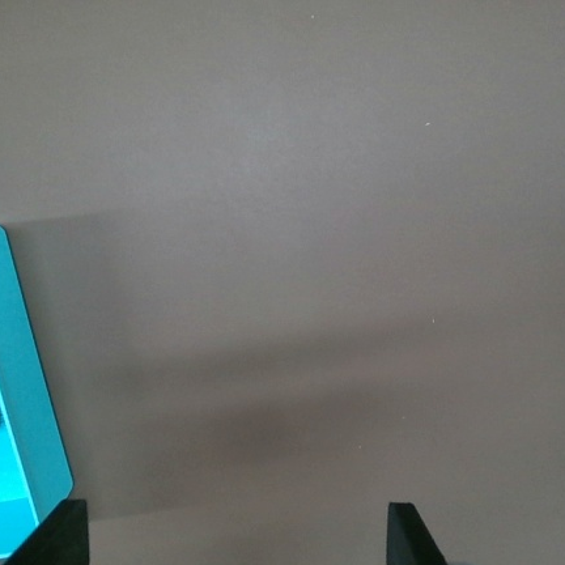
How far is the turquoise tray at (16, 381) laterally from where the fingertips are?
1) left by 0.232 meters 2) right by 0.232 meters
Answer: 1)
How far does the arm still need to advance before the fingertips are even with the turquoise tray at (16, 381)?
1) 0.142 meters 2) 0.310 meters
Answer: 2)
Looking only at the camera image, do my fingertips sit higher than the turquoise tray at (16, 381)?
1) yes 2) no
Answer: 2)
